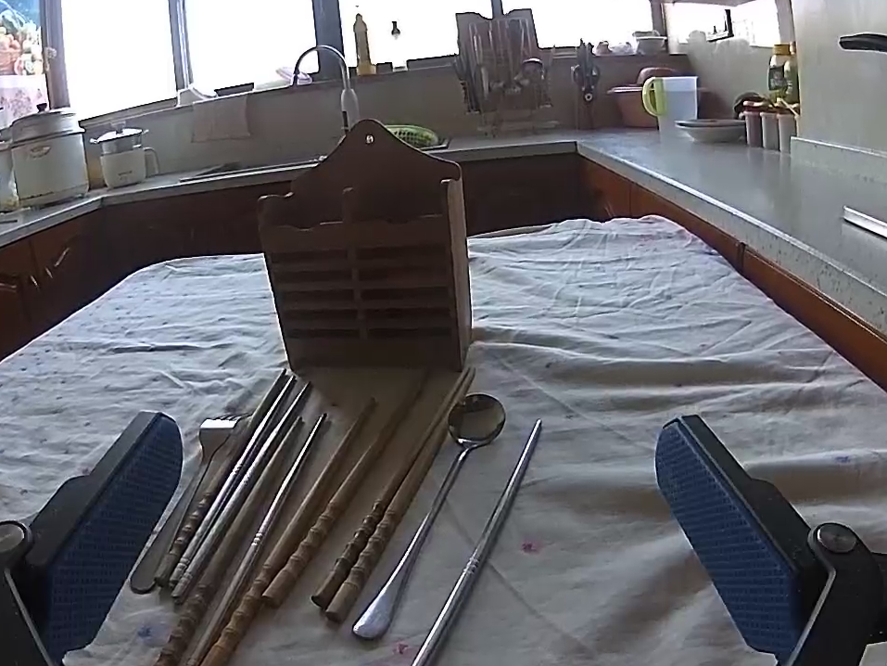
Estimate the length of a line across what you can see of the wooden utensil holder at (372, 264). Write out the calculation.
Actual size ≈ 18.4 cm
Opposite edges: (355, 123), (370, 368)
Size in pixels = √((370 − 355)² + (368 − 123)²) = 245 px
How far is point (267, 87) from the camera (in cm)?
188.4
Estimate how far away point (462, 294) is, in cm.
39.8
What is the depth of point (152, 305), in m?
0.603
